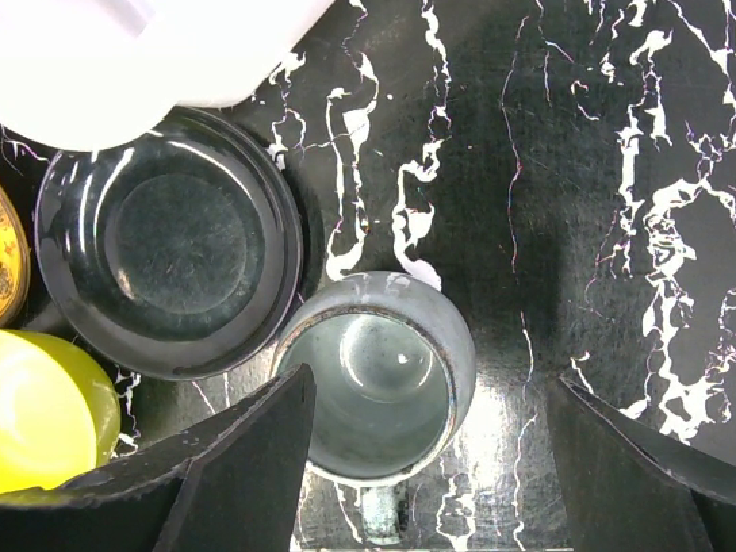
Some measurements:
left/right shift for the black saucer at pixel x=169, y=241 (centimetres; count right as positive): -15
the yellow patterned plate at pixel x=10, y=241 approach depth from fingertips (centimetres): 14
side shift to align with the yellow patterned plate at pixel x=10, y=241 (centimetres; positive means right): -23
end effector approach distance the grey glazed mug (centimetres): 11
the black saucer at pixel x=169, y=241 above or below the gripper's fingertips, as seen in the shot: above
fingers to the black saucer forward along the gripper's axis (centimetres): 15
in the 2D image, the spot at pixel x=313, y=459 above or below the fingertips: below
